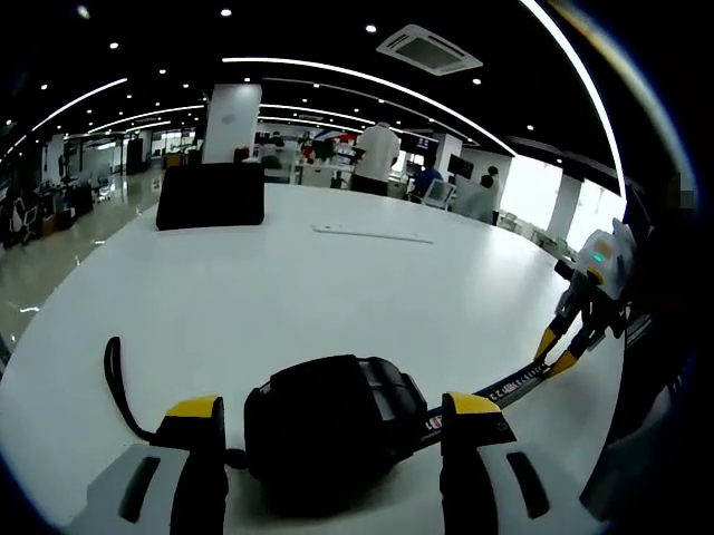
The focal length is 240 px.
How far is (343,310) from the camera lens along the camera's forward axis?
254mm

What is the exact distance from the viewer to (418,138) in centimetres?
342.3

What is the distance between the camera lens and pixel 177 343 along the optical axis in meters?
0.164

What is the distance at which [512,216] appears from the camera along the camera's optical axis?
447.0 cm

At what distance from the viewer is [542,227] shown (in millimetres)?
3784

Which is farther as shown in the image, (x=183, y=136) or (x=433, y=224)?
(x=183, y=136)

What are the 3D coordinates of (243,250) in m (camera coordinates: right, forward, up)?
(-0.151, 0.331, 0.043)

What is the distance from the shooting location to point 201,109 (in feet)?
12.804

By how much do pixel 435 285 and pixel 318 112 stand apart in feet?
21.793

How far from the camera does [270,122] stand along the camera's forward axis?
523.7 cm

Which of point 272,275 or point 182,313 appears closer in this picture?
point 182,313

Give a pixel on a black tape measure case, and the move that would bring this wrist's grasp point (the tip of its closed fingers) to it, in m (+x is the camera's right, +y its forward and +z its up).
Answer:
(331,420), offset (-0.008, -0.047, 0.011)

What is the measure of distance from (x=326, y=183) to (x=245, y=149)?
2.352 m

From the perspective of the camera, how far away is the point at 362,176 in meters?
2.766

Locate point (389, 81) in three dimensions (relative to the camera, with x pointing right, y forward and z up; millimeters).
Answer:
(831, 3124, 3593)

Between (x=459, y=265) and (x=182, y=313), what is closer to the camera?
(x=182, y=313)

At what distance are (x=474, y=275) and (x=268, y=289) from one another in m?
0.382

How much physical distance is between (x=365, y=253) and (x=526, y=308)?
0.325 meters
